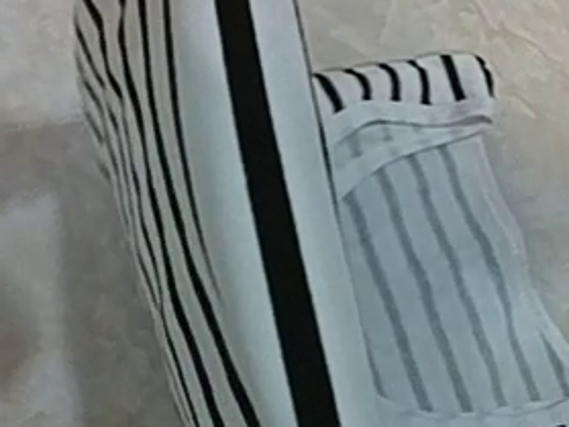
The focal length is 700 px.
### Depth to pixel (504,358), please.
30.0 centimeters

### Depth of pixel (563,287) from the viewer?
32.1 centimeters

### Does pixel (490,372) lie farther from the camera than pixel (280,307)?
Yes

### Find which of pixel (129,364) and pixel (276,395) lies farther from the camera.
Pixel (129,364)

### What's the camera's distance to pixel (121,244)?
27.6 centimeters

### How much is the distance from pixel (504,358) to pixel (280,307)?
23.7 centimeters

